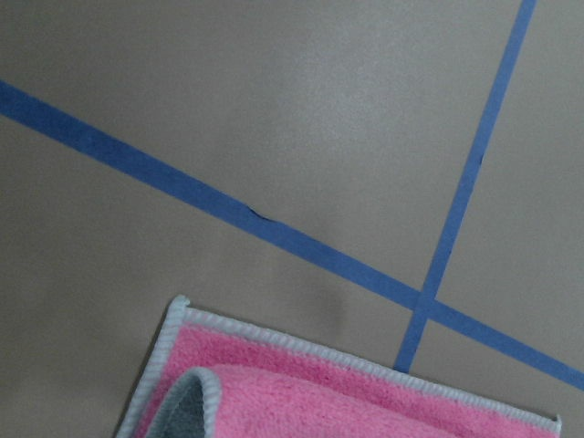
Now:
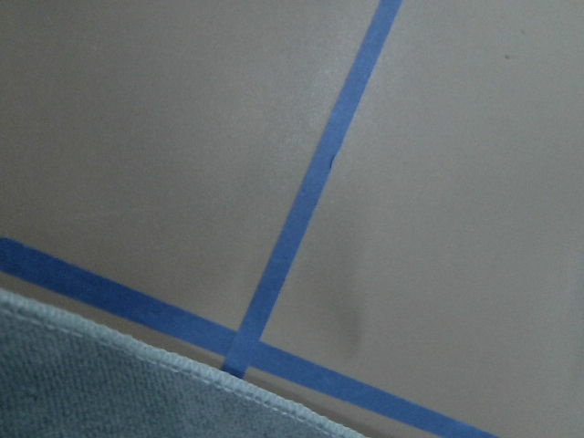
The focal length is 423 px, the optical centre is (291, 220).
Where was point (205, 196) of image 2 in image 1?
[396, 188]
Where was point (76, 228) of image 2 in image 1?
[316, 214]
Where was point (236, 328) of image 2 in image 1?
[418, 291]
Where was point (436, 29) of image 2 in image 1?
[551, 45]
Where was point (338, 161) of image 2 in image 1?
[485, 158]
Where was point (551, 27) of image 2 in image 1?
out of view
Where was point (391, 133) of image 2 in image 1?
[521, 133]
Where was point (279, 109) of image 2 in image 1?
[444, 117]
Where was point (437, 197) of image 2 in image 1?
[553, 185]
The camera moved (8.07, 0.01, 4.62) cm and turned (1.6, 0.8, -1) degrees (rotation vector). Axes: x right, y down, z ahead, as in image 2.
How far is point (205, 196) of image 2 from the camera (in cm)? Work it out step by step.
In image 1: (396, 188)
Lens distortion: small
With the camera's turn undone = (396, 188) rotated by (-1.6, -0.8, 1) degrees = (390, 202)
Parallax in x = 390 − 205 = 185 px
Pixels from centre = 390 − 291 = 99 px
Depth = (focal length × move right − pixels from centre × move ahead) ÷ parallax = (423 × 8.07 − 99 × 4.62) ÷ 185 = (3413.61 − 457.38) ÷ 185 = 2956.23 ÷ 185 = 16.0 cm
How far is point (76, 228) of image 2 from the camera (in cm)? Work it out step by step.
In image 1: (316, 214)
Lens distortion: small
With the camera's turn undone = (316, 214) rotated by (-1.6, -0.8, 1) degrees = (310, 226)
Parallax in x = 310 − 76 = 234 px
Pixels from centre = 310 − 291 = 19 px
Depth = (focal length × move right − pixels from centre × move ahead) ÷ parallax = (423 × 8.07 − 19 × 4.62) ÷ 234 = (3413.61 − 87.78) ÷ 234 = 3325.83 ÷ 234 = 14.2 cm
